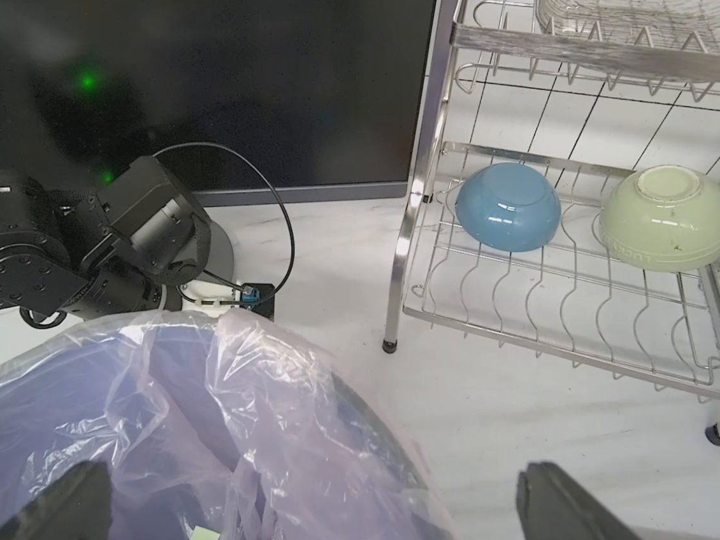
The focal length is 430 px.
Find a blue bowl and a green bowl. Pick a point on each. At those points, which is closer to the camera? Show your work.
Blue bowl: at (509, 212), depth ≈ 47.8 cm
Green bowl: at (666, 214), depth ≈ 42.1 cm
Compare the depths: 42.1 < 47.8
Answer: green bowl
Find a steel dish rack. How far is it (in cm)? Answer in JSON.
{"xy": [560, 299], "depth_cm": 50.9}
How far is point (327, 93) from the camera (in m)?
0.352
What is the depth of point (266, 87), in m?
0.351
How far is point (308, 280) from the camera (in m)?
0.551
